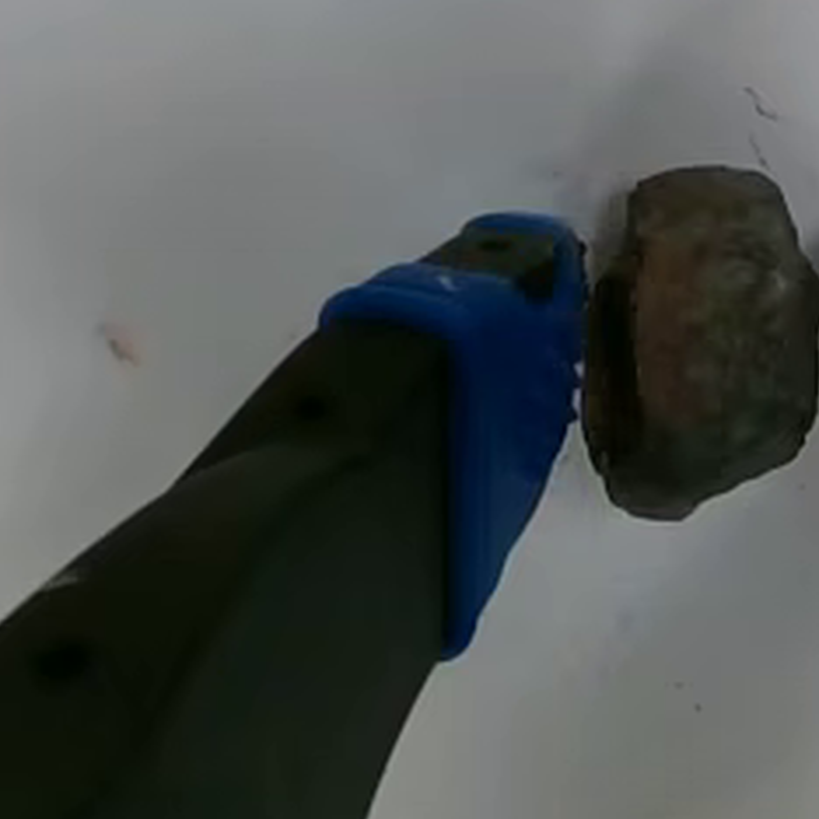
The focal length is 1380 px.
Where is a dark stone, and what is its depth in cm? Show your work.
Pixel: (705, 323)
Edge pixels: (591, 334), (817, 354)
Span in pixels = sqrt((817 - 591)^2 + (354 - 334)^2) = 227 px
Physical span ≈ 2.1 cm
Distance from the camera = focal length * physical span / span in pixels = 1380 * 2.1 / 227 = 12.8 cm
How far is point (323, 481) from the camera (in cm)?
9.1
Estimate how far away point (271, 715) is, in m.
0.084
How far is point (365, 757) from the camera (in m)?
0.103
